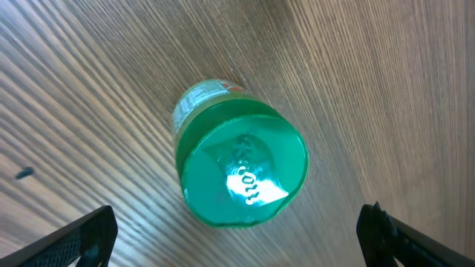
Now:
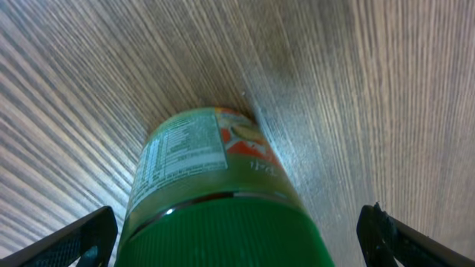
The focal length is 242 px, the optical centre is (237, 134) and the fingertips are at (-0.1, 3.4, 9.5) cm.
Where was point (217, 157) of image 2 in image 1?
[223, 91]
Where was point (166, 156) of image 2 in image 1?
[193, 99]
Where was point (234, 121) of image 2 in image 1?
[229, 82]
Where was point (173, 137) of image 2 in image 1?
[194, 93]
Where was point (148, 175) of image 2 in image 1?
[185, 109]
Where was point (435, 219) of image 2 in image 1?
[397, 159]
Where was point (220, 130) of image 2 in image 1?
[222, 84]
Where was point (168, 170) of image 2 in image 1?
[197, 101]
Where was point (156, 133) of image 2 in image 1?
[181, 98]
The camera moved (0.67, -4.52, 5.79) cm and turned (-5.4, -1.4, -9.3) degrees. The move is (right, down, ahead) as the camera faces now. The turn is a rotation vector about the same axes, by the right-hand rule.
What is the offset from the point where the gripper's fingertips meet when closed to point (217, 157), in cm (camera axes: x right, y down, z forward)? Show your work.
In image 1: (223, 91)
Lens distortion: small
Corrected for the turn = (223, 91) rotated by (5.4, 1.4, 9.3) degrees = (238, 66)
Parallax in y = 66 − 157 = -91 px
Pixels from centre = 66 − 134 = -68 px
Depth = (focal length × move down − pixels from centre × move ahead) ÷ parallax = (242 × (-4.52) − (-68) × 5.79) ÷ (-91) = (-1093.84 − (-393.72)) ÷ (-91) = -700.12 ÷ (-91) = 7.7 cm
Right of the camera = (x − centre x) × depth ÷ focal length = (217 − 237) × 7.7 ÷ 242 = -0.6 cm
Down from the camera = (y − centre y) × depth ÷ focal length = (157 − 134) × 7.7 ÷ 242 = 0.7 cm
Offset = (right, down, depth) − fingertips = (-0.6, 0.7, 7.7) − (-0.1, 3.4, 9.5) = (-0.5, -2.7, -1.8) cm
Would closing now pinch that exact spot? no
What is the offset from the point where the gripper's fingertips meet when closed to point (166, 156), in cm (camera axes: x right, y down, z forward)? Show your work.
In image 1: (193, 99)
Lens distortion: small
Corrected for the turn = (193, 99) rotated by (5.4, 1.4, 9.3) degrees = (206, 69)
Parallax in y = 69 − 156 = -87 px
Pixels from centre = 69 − 134 = -65 px
Depth = (focal length × move down − pixels from centre × move ahead) ÷ parallax = (242 × (-4.52) − (-65) × 5.79) ÷ (-87) = (-1093.84 − (-376.35)) ÷ (-87) = -717.49 ÷ (-87) = 8.2 cm
Right of the camera = (x − centre x) × depth ÷ focal length = (166 − 237) × 8.2 ÷ 242 = -2.4 cm
Down from the camera = (y − centre y) × depth ÷ focal length = (156 − 134) × 8.2 ÷ 242 = 0.7 cm
Offset = (right, down, depth) − fingertips = (-2.4, 0.7, 8.2) − (-0.1, 3.4, 9.5) = (-2.3, -2.7, -1.3) cm
Would closing now pinch that exact spot? no
